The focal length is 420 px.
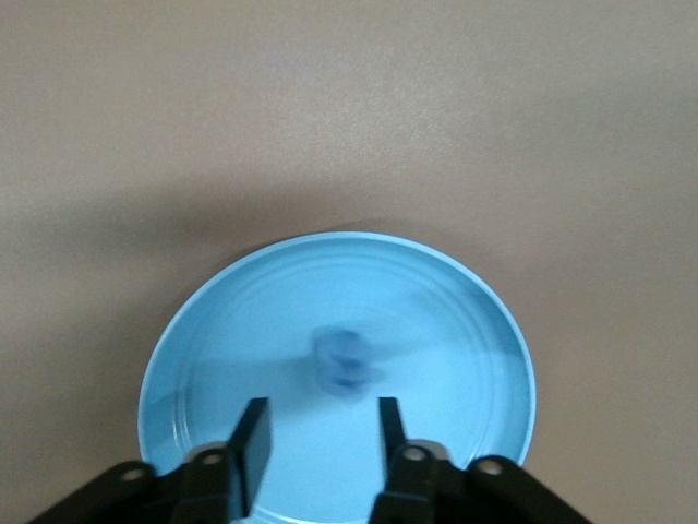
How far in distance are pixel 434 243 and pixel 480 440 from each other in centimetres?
11.3

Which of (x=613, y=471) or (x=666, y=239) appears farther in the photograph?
(x=613, y=471)

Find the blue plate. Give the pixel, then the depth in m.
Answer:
(458, 318), 0.218 m

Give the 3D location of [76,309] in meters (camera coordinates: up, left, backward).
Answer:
(-0.022, 0.134, -0.204)

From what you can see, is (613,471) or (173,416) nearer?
(173,416)

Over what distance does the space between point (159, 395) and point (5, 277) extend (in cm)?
9.2

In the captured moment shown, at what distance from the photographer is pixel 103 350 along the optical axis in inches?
8.28

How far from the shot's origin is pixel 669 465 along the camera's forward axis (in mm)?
263

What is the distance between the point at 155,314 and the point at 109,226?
0.156 ft

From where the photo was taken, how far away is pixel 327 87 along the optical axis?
19.4 cm

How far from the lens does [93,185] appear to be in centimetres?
19.3

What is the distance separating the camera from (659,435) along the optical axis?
258 millimetres

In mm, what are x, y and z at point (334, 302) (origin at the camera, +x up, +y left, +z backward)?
(-20, 9, -212)

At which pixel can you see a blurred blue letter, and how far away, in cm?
[344, 359], 21.9 cm

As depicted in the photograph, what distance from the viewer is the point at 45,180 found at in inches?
7.48

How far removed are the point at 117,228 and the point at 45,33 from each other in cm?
8.6

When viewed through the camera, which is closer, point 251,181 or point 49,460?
point 251,181

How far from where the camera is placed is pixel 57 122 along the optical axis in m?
0.185

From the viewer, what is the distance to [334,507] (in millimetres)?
237
